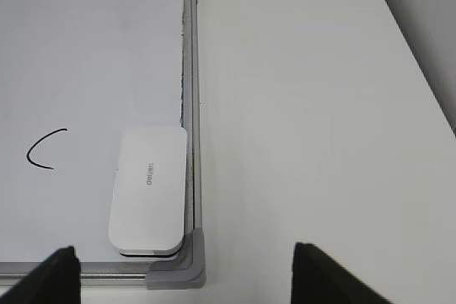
### For someone standing in front of the camera and facing it, is the eraser seen at (150, 188) to their left or right?
A) left B) right
B

### Once the photo is flipped top to bottom, which side of the frame holds the eraser seen at (150, 188), right or left?
A) right B) left
B

